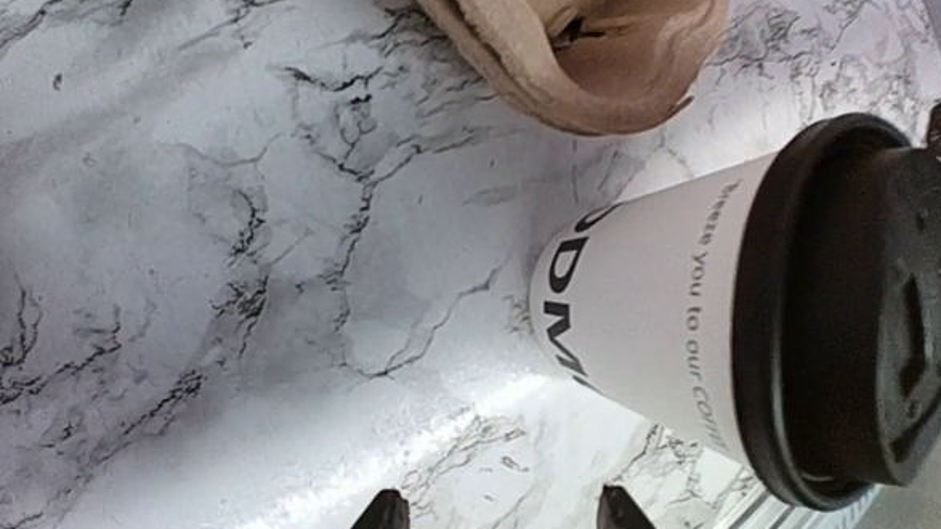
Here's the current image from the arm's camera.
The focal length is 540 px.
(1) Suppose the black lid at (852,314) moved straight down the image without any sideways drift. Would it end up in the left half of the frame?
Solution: no
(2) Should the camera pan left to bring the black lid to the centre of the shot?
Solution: no
